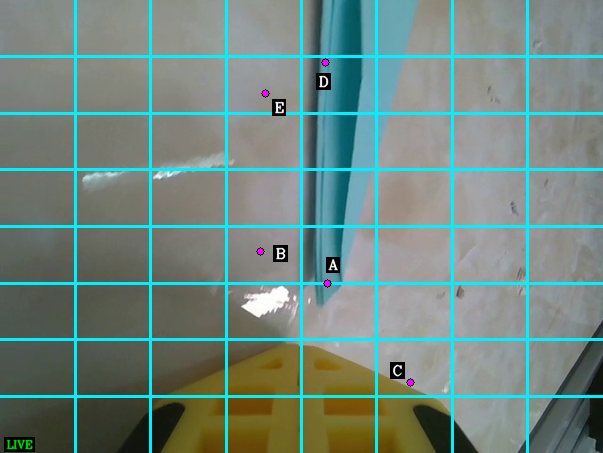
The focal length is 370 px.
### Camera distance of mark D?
9.2cm

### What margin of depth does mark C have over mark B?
4.4cm

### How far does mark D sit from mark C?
11.1cm

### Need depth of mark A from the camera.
9.9cm

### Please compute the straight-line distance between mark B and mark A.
2.1cm

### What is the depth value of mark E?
8.6cm

